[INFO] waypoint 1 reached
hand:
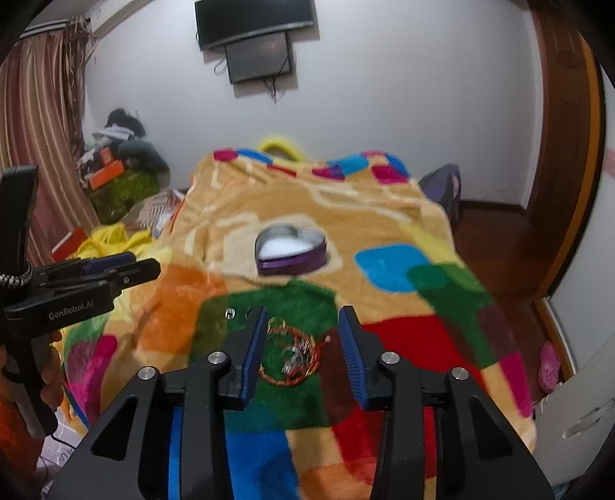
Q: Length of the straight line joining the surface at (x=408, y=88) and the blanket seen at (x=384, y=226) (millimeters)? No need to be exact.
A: 1321mm
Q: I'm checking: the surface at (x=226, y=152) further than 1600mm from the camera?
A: no
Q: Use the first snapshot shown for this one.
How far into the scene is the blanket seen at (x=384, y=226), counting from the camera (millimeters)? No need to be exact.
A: 380mm
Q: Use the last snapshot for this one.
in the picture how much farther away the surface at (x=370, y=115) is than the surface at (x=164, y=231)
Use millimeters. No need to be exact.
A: 587mm
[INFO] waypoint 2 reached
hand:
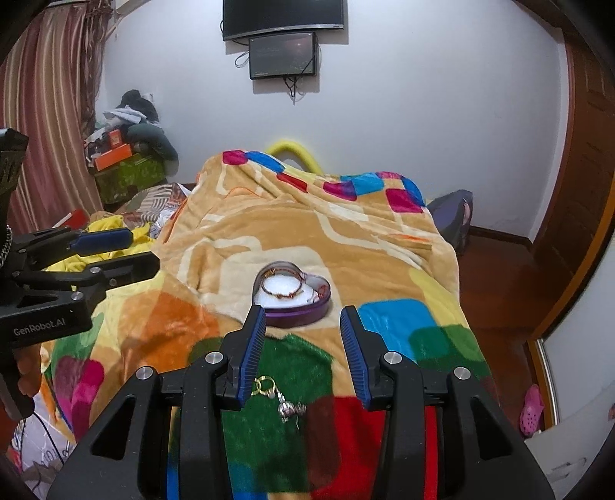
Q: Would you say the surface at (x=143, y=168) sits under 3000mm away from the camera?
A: yes
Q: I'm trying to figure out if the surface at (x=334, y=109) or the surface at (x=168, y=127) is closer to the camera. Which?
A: the surface at (x=334, y=109)
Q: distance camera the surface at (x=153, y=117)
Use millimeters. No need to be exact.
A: 1332mm
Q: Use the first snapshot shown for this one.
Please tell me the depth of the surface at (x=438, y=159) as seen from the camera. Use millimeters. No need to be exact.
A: 1343mm
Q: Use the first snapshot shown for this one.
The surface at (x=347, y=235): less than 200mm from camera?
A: no
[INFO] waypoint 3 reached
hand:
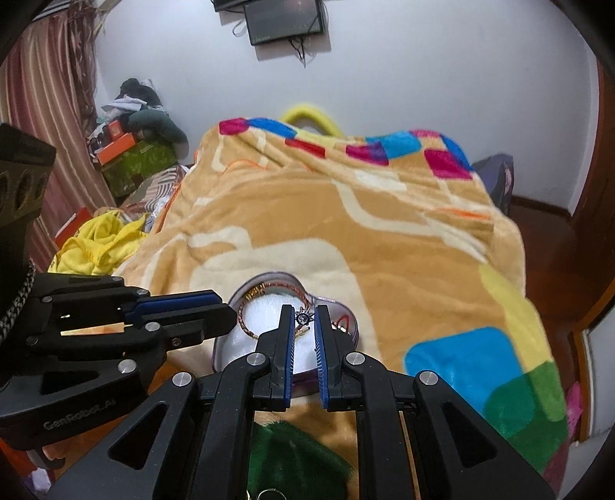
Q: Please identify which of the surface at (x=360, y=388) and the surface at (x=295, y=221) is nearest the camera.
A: the surface at (x=360, y=388)
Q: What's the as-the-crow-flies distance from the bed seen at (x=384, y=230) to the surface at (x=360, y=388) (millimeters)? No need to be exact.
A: 204mm
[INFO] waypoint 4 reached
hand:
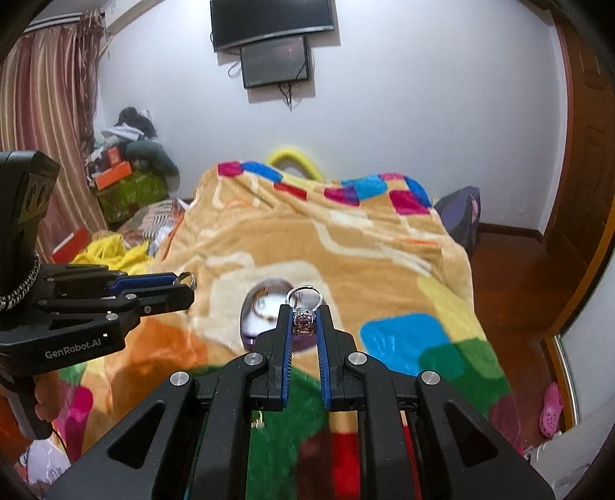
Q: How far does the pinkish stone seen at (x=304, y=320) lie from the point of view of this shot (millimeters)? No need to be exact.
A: 118mm
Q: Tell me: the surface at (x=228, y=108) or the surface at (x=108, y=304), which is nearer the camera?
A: the surface at (x=108, y=304)
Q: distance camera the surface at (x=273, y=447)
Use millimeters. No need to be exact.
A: 151mm
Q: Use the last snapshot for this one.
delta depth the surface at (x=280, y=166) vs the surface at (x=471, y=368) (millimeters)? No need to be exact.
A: 1256mm
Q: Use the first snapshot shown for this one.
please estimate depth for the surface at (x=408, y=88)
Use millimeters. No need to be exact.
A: 1088mm
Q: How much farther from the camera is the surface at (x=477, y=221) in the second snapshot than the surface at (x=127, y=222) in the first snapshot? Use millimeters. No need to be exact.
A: 382mm
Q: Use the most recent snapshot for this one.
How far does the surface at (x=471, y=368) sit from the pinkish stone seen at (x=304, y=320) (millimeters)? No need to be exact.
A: 224mm
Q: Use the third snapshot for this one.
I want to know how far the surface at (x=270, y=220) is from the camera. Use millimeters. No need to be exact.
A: 269mm
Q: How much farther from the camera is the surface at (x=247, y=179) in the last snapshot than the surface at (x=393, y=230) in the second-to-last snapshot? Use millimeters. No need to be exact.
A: 437mm
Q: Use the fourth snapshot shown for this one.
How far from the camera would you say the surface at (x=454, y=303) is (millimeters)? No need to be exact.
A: 281mm
